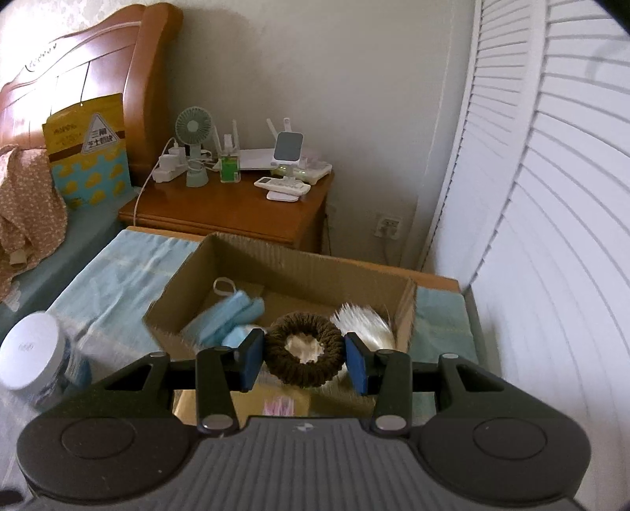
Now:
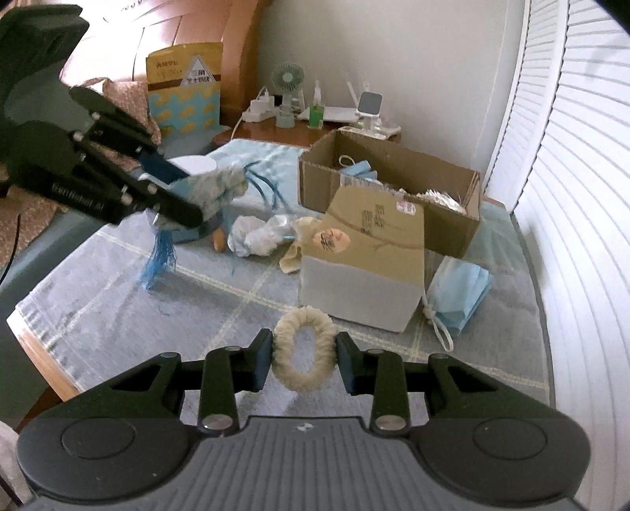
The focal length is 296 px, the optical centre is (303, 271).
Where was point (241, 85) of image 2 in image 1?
[149, 139]
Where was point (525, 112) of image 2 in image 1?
[482, 137]
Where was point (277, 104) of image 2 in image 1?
[187, 157]
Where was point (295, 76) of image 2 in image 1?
[202, 123]
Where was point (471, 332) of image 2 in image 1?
out of view
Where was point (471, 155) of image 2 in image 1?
[418, 184]
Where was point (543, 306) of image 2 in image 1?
hidden
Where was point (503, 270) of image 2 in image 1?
hidden
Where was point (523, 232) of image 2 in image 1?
[482, 328]
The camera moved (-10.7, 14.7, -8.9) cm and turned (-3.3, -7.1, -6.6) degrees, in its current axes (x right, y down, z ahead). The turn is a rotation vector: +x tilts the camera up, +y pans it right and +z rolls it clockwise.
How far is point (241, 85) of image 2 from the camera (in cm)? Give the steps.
In image 1: (149, 139)
Lens distortion: too large to triangulate
Depth by eye ≈ 82.1 cm
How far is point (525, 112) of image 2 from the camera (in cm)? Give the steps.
In image 1: (482, 137)
Lens distortion: too large to triangulate
Depth by eye ≈ 50.4 cm
